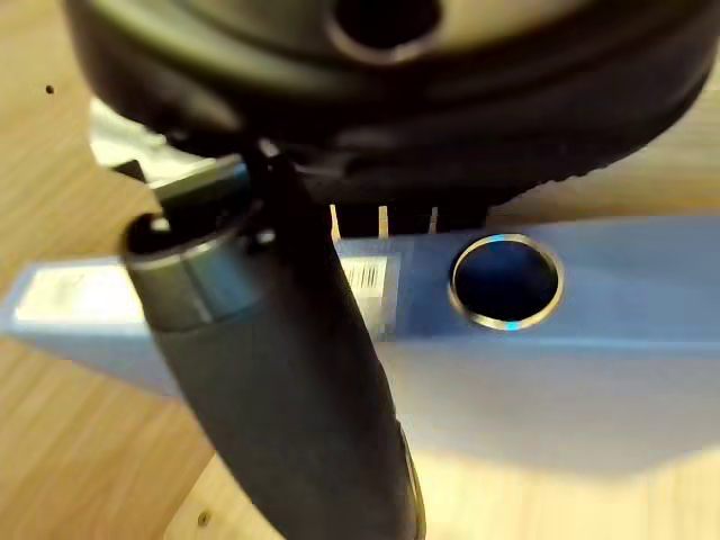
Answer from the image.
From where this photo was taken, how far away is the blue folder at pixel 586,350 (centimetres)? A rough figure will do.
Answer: 9 centimeters, roughly.
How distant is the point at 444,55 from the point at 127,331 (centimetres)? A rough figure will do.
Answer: It's about 16 centimeters.
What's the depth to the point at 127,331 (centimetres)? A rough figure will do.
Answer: I'd say 15 centimeters.
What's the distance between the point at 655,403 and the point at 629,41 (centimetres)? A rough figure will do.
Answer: Approximately 14 centimeters.
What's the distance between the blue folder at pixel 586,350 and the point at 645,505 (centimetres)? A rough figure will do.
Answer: They're about 21 centimeters apart.
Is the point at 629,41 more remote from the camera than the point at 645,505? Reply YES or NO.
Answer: NO.
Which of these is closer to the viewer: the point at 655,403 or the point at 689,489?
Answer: I'd say the point at 655,403.
